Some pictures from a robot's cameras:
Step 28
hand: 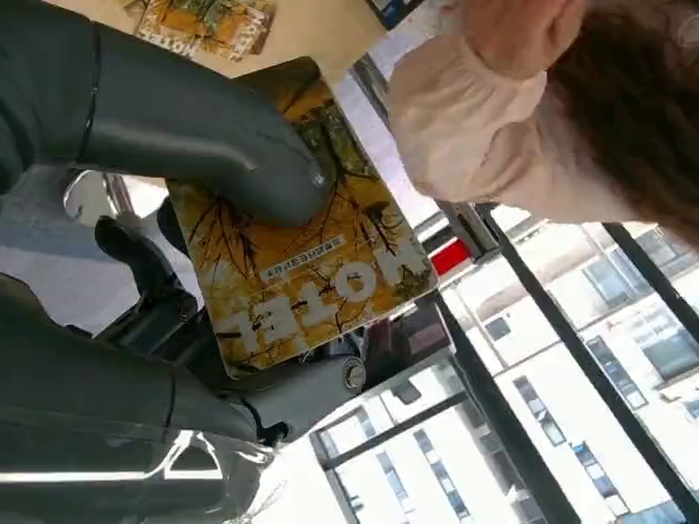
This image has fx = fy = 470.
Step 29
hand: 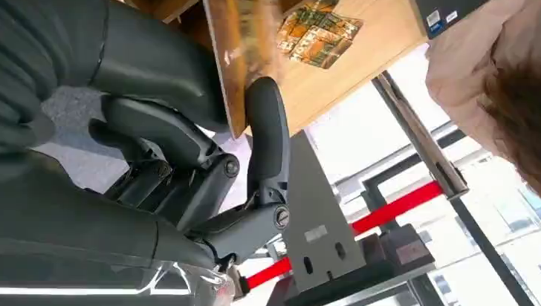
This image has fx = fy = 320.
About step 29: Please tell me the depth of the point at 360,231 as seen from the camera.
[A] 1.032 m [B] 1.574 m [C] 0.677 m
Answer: A
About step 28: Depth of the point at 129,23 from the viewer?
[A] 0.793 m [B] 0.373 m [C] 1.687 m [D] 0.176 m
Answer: B
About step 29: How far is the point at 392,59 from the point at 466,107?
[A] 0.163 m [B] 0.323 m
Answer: B
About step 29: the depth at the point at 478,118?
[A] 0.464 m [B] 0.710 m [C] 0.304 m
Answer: B
